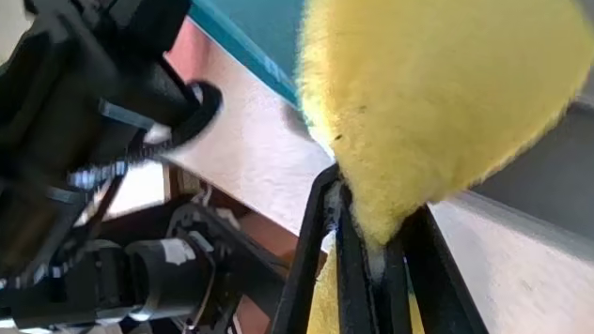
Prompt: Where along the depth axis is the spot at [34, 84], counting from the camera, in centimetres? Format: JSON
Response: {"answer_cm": 27.5}

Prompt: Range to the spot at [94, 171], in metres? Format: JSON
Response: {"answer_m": 0.288}

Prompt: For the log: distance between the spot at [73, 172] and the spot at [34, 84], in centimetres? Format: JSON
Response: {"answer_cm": 4.2}

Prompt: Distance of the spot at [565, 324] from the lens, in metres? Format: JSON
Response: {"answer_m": 0.365}

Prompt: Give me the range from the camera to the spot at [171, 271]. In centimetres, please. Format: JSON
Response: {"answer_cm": 66.4}

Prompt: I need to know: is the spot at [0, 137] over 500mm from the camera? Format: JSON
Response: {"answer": false}

